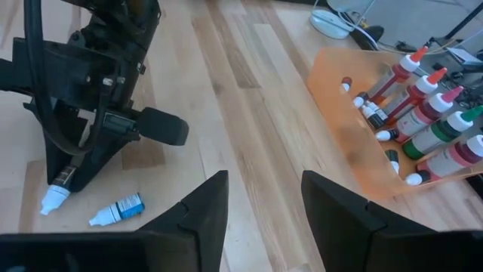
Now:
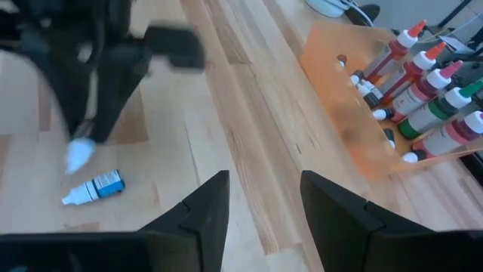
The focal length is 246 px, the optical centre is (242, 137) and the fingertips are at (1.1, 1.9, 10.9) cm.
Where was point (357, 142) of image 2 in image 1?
[361, 163]
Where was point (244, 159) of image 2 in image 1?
[253, 182]
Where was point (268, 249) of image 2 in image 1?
[276, 269]
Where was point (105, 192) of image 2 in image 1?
[127, 214]
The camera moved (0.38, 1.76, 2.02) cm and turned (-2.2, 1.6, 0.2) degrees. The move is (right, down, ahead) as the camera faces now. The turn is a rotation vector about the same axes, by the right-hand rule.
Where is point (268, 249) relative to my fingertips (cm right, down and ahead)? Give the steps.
In image 1: (276, 269)
Lens distortion: small
Corrected for the turn = (276, 269) rotated by (2.2, -1.6, -0.2) degrees = (269, 257)
Parallax in y = 257 - 249 = 8 px, too small to triangulate
Estimated depth ~ 24.5 cm
Right of the camera = (x - centre x) * depth / focal length = (268 - 242) * 24.5 / 246 = 2.6 cm
Down from the camera = (y - centre y) * depth / focal length = (249 - 137) * 24.5 / 246 = 11.2 cm
Offset = (right, down, depth) - fingertips = (2.6, 11.2, 24.5) - (1.1, 1.9, 10.9) = (1.5, 9.3, 13.6) cm
Would the fingertips close on that exact spot? no
